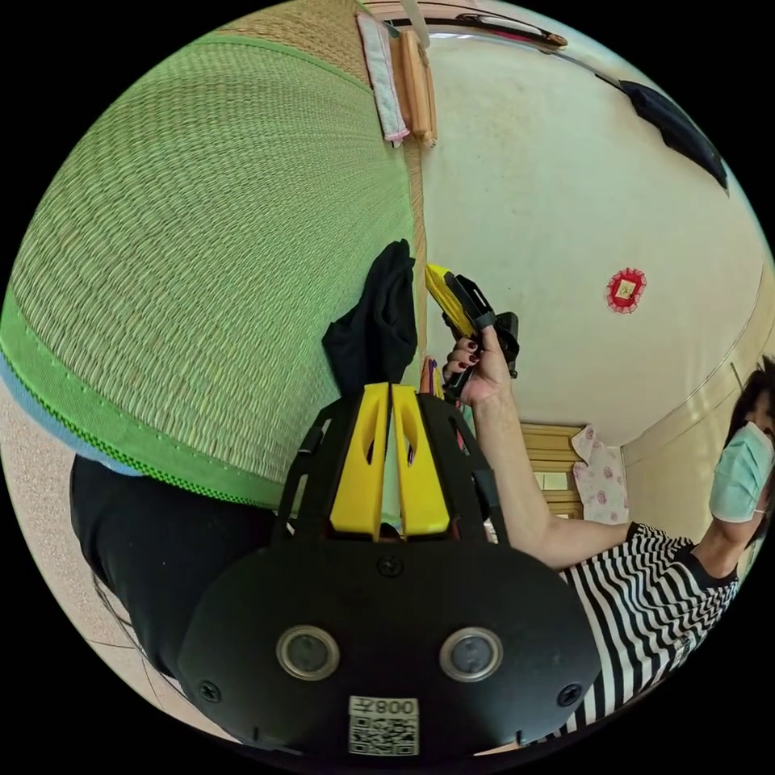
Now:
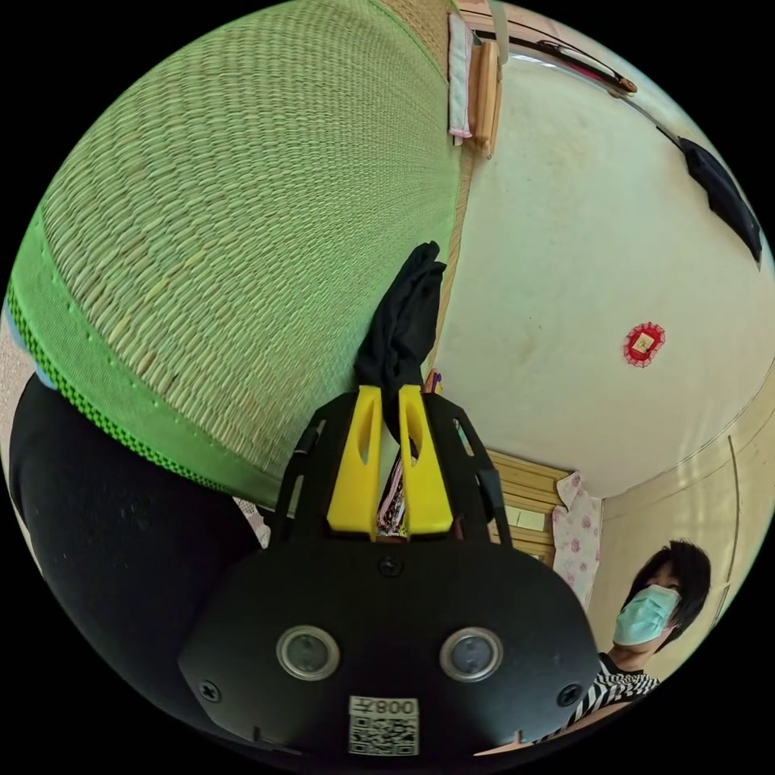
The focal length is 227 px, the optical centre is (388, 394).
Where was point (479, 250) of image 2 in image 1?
[444, 235]
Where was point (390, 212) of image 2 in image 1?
[344, 249]
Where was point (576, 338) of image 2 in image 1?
[558, 298]
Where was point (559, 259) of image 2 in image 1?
[524, 226]
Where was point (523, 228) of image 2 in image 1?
[482, 205]
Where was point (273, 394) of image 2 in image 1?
[289, 437]
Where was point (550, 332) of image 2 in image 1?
[531, 297]
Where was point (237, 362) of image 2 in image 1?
[262, 426]
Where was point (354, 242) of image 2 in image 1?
[319, 296]
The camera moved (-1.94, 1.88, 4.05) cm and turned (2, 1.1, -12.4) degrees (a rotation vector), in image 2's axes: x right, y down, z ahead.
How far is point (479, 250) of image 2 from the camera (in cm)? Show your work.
In image 1: (444, 235)
Lens distortion: too large to triangulate
Depth ≈ 77.7 cm
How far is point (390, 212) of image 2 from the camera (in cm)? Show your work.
In image 1: (344, 249)
Lens distortion: too large to triangulate
Depth ≈ 17.5 cm
